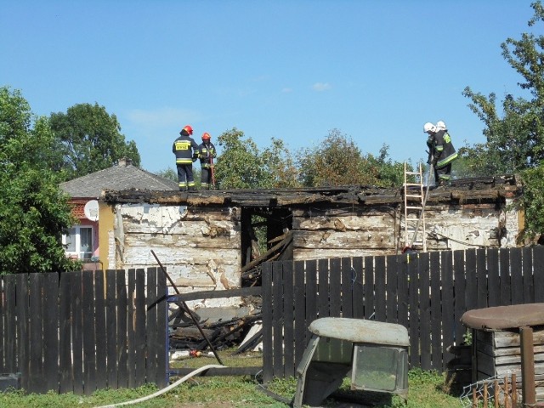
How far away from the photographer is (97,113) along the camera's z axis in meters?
60.2

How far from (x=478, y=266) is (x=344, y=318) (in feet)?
7.81

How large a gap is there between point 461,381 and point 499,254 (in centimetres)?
198

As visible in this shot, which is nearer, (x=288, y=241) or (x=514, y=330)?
(x=514, y=330)

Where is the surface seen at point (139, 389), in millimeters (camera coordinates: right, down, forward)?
(-1817, 2553, 9055)

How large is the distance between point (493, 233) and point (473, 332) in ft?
22.1

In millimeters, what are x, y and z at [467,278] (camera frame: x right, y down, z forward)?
(2841, 1083, 9594)

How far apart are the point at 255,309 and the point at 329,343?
23.0ft

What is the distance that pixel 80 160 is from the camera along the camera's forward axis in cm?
6041

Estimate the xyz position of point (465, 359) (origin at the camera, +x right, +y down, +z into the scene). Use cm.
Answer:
(261, 210, 888)

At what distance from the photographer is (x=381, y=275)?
958 centimetres

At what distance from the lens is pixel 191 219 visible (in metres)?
15.8

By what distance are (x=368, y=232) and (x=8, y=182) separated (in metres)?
7.85

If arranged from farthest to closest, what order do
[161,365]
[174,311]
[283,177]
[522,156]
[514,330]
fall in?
[283,177]
[522,156]
[174,311]
[161,365]
[514,330]

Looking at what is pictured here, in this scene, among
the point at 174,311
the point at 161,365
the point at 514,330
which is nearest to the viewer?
the point at 514,330

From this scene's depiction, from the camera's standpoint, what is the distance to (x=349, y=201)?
1491 centimetres

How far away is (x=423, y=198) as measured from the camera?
570 inches

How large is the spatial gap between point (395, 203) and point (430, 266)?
534 cm

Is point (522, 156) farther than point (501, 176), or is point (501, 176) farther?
point (522, 156)

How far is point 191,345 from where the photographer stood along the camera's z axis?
12688mm

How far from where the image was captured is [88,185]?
37.6 m

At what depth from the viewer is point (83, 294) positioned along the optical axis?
9242 mm
